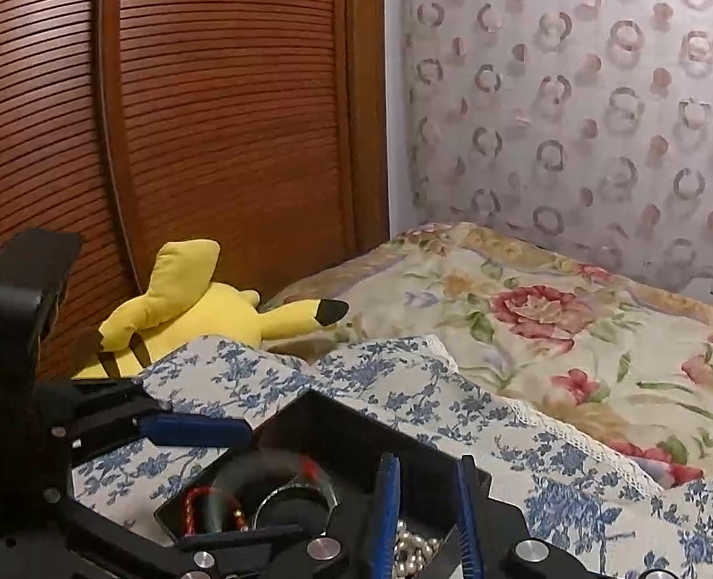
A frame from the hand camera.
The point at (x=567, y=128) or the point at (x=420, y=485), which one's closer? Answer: the point at (x=420, y=485)
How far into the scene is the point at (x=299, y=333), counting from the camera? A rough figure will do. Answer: The point at (x=299, y=333) sits about 0.7 m away.
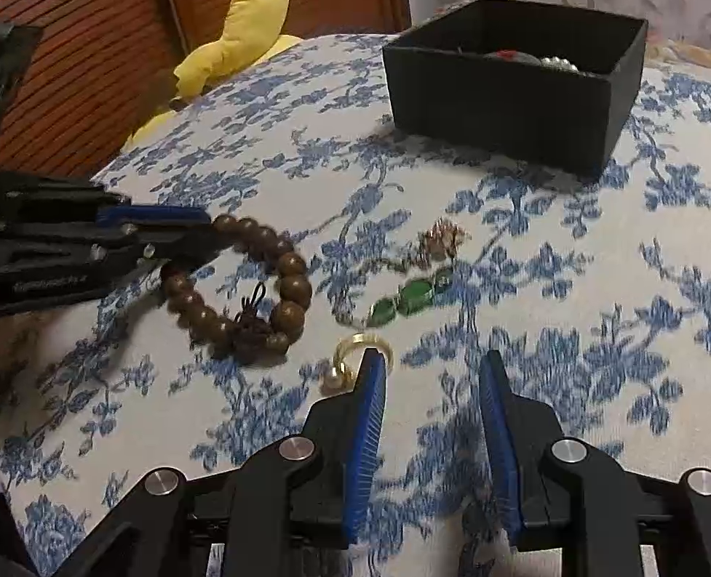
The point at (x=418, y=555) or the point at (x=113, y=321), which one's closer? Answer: the point at (x=418, y=555)
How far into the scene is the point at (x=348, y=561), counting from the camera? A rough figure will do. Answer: The point at (x=348, y=561) sits about 0.1 m away.
